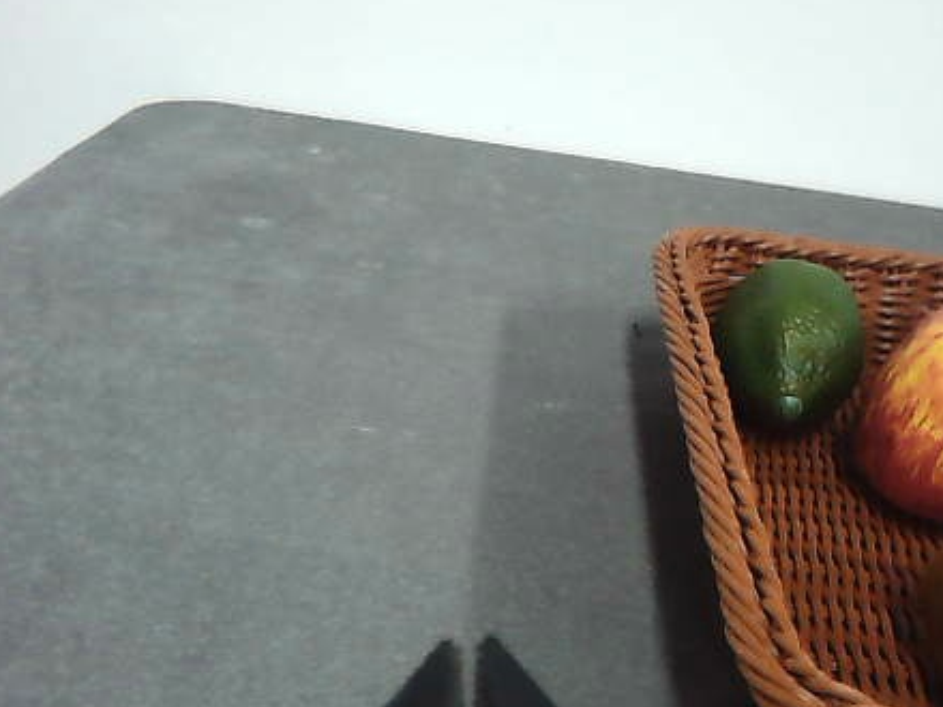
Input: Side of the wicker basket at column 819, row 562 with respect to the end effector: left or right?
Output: right
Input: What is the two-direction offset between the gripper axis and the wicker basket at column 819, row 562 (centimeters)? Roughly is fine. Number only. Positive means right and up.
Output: (11, -8)
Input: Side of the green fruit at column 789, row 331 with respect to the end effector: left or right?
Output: right
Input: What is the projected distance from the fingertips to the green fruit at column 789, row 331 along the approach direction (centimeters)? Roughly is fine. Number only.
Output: 24
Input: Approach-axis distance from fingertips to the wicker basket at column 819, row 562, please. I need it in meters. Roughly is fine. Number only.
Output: 0.18
